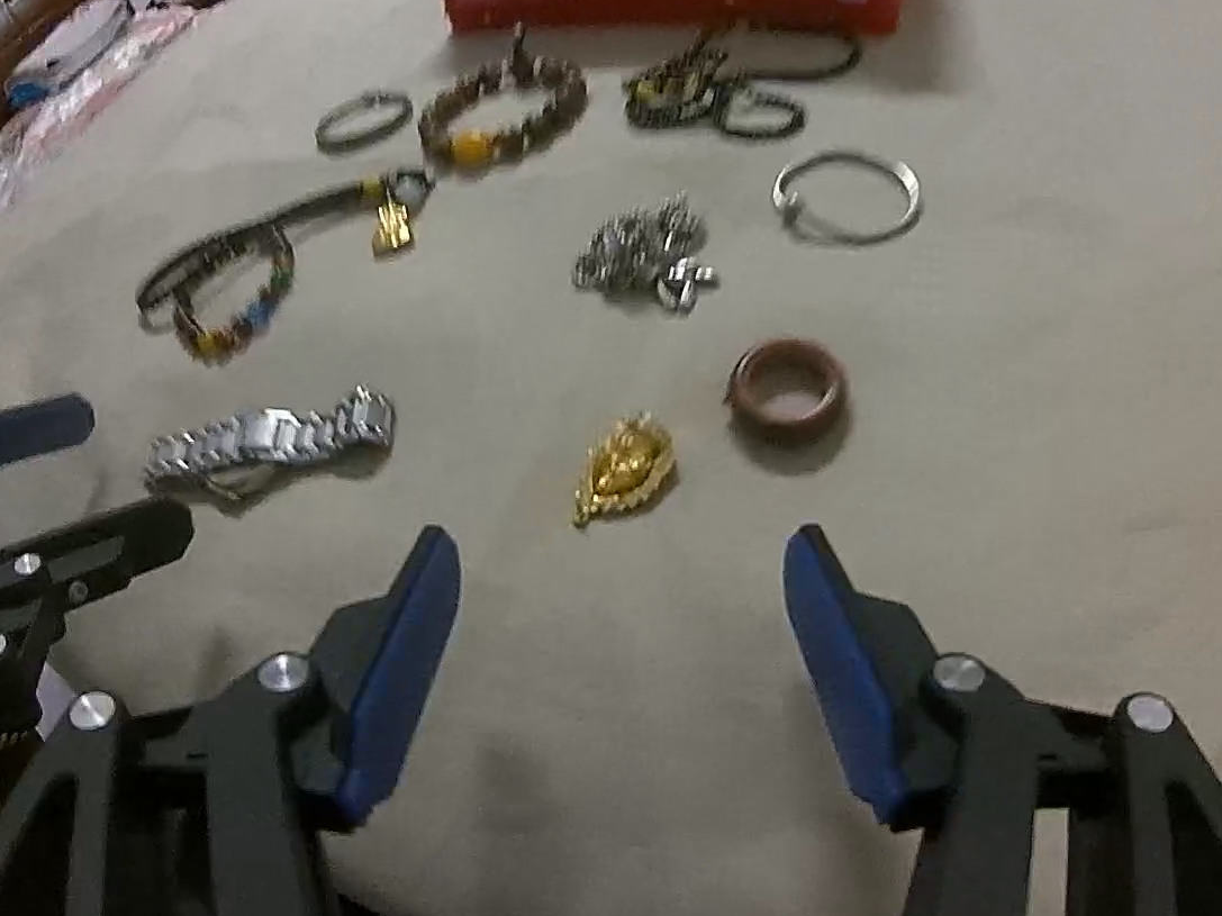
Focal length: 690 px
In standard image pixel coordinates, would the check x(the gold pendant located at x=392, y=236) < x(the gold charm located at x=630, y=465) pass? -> yes
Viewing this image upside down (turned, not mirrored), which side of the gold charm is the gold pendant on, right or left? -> right
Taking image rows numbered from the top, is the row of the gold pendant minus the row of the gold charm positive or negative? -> negative
